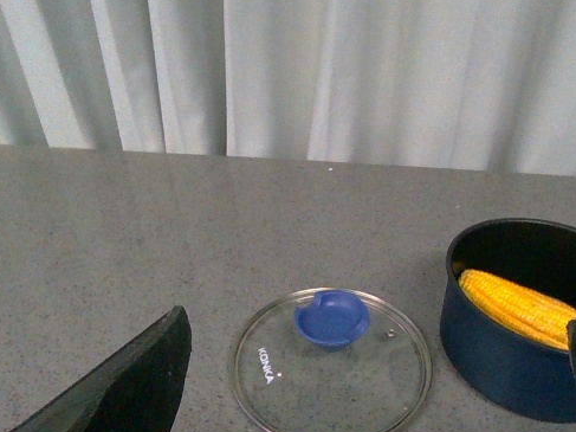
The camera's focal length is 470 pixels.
In the left-right direction, how far is the corn at pixel (536, 315) from the fingers?
A. left: 0.141 meters B. right: 0.141 meters
B
In the left-right direction, how far is the lid at pixel (330, 367) from the fingers? I need it in meters.
left: 0.009 meters
In the left-right direction, how far is the pot at pixel (560, 260) from the fingers?
A. left: 0.209 meters B. right: 0.209 meters
B
